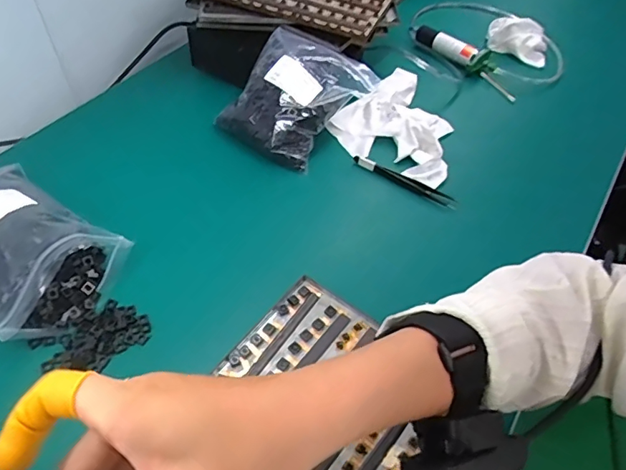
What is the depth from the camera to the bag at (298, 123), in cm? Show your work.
Edge pixels: (333, 47), (262, 155)
Actual size across the line of sight ~ 15.3 cm
Size in pixels = sqrt((333 - 262)**2 + (155 - 47)**2) = 129 px
Focal length ~ 490 px
Depth = focal length * actual size / size in pixels = 490 * 15.3 / 129 = 58.1 cm
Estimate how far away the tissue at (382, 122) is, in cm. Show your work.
Edge pixels: (366, 94), (436, 188)
Actual size across the line of sight ~ 14.3 cm
Size in pixels = sqrt((436 - 366)**2 + (188 - 94)**2) = 117 px
Depth = focal length * actual size / size in pixels = 490 * 14.3 / 117 = 59.9 cm
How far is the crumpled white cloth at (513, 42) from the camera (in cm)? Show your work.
Edge pixels: (486, 43), (546, 44)
Actual size across the line of sight ~ 9.0 cm
Size in pixels = sqrt((546 - 486)**2 + (44 - 43)**2) = 60 px
Depth = focal length * actual size / size in pixels = 490 * 9.0 / 60 = 73.5 cm
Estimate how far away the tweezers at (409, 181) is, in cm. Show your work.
Edge pixels: (353, 158), (454, 204)
Actual size across the line of sight ~ 12.4 cm
Size in pixels = sqrt((454 - 353)**2 + (204 - 158)**2) = 111 px
Depth = focal length * actual size / size in pixels = 490 * 12.4 / 111 = 54.7 cm
